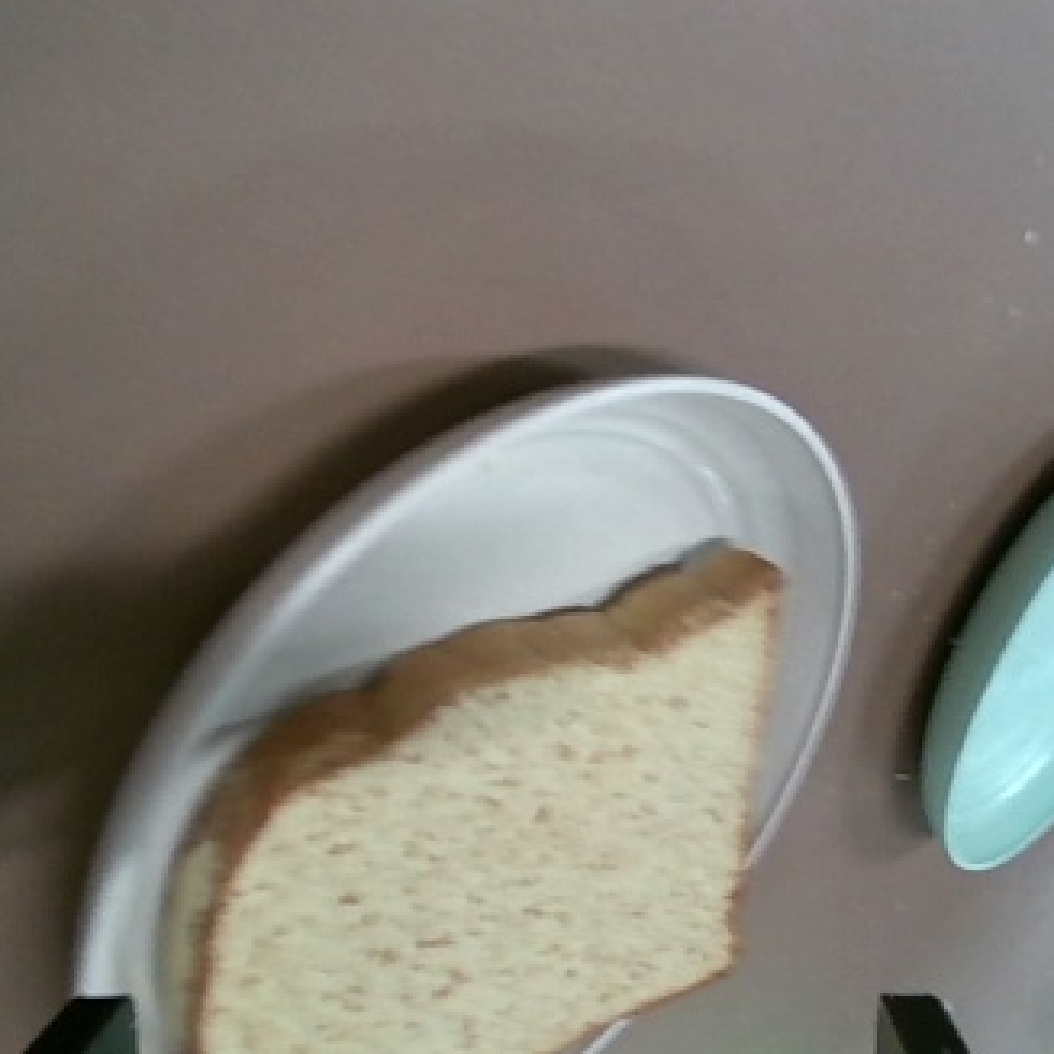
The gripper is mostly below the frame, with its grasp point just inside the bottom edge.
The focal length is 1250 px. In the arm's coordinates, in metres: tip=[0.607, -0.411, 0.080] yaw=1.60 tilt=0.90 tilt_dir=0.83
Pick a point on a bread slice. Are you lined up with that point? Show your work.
Bread slice: at (488, 858)
Spot straight below the gripper: (217, 717)
Offset right in the image ≈ 0.041 m
Offset up in the image ≈ -0.061 m
Image right, in the arm's axes = (cos(yaw), sin(yaw)) = (cos(1.60), sin(1.60)) = (-0.029, 1.000)
Image up, in the arm's axes = (-sin(yaw), cos(yaw)) = (-1.000, -0.029)
Move = offset right × image right + offset up × image up = 0.041 × (-0.029, 1.000) + (-0.061) × (-1.000, -0.029) = (0.060, 0.043) m
New position = tip + move = (0.607, -0.411) + (0.060, 0.043) = (0.667, -0.368) m
Distance to move = √(0.060² + 0.043²) = 0.074 m
Lined up (within 0.02 m)? 0.074 ≥ 0.02, so no
